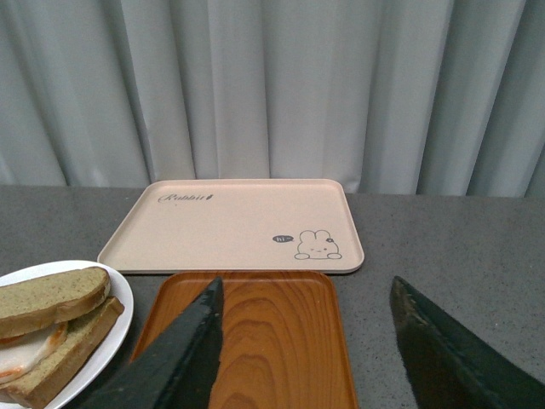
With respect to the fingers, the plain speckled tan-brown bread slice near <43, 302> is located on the left.
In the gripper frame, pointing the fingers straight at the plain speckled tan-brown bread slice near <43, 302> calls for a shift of 22.8 centimeters left and 16.8 centimeters down.
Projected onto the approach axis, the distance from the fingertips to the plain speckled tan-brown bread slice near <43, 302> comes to 15.6 centimeters.
